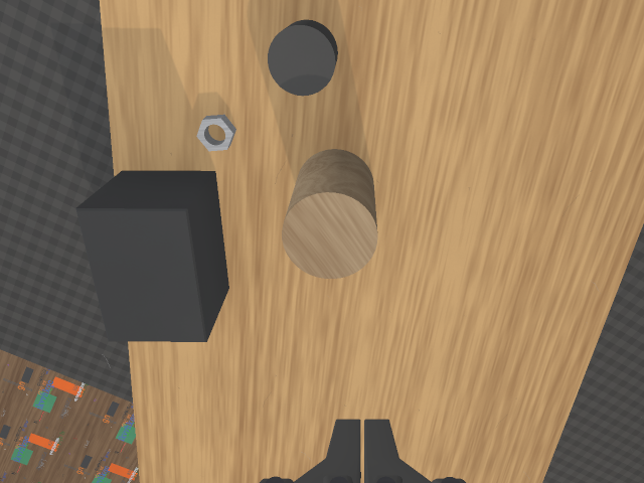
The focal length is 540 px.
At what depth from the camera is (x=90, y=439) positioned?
1.356m

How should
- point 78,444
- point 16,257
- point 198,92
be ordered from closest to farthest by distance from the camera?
point 198,92 < point 16,257 < point 78,444

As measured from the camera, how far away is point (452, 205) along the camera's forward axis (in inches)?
11.36

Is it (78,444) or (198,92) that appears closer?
(198,92)

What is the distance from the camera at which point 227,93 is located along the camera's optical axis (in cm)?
27.0

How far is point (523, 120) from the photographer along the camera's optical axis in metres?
0.266

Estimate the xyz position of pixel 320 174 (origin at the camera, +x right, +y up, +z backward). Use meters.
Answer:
(0.000, 0.030, -0.245)

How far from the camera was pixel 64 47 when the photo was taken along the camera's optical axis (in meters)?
0.267

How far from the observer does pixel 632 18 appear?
242mm

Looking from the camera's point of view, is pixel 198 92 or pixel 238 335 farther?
pixel 238 335

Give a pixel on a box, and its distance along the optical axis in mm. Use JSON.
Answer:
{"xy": [157, 255], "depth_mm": 252}

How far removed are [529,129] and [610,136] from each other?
1.66 inches

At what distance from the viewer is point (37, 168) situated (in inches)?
11.64

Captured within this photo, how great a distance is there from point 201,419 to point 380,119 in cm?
23.3

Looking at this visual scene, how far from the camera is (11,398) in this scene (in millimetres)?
1310

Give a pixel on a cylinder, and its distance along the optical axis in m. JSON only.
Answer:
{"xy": [331, 215], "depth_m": 0.227}

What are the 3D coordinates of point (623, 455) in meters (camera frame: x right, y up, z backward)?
(0.212, -0.151, -0.364)

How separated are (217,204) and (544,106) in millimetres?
176

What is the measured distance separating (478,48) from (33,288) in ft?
0.929

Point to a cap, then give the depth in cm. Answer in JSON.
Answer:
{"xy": [303, 57], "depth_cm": 23.0}

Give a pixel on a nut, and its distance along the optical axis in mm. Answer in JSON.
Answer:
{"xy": [209, 140], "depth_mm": 276}
